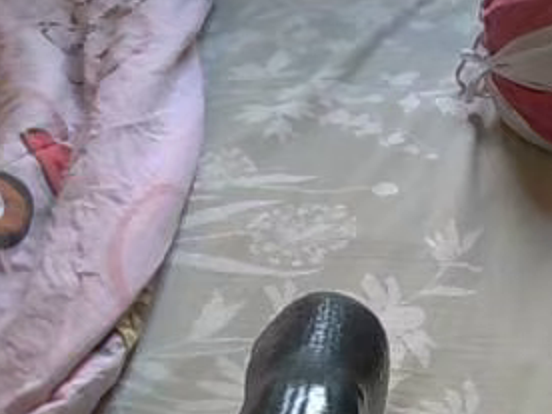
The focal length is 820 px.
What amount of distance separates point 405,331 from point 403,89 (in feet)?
1.107

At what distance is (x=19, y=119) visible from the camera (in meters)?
0.716

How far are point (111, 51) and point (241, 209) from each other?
22.0cm

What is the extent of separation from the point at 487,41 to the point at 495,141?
0.089 meters

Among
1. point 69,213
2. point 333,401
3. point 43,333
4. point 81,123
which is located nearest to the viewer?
point 333,401

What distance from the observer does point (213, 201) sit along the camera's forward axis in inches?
26.77

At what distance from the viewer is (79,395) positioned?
47.7cm

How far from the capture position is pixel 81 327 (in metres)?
0.509

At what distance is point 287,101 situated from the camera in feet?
2.642

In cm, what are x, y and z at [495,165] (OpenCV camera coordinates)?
(19.2, -3.8, 70.2)

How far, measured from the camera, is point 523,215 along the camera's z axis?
0.643 metres

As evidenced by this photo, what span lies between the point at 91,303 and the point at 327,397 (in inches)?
18.52

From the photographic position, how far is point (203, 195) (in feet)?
2.255

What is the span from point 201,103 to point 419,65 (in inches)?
9.18

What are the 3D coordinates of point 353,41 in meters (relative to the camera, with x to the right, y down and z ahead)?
(0.085, -0.179, 0.901)

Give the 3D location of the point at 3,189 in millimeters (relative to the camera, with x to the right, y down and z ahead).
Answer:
(-195, -10, 637)

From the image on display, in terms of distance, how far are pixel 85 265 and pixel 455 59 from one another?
0.477m

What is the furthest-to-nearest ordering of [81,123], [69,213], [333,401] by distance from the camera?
1. [81,123]
2. [69,213]
3. [333,401]

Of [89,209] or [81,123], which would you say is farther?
[81,123]

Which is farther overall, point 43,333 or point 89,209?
point 89,209

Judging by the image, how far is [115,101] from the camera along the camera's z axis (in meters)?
0.717

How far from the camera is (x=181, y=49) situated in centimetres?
80.6

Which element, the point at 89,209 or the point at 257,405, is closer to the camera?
the point at 257,405
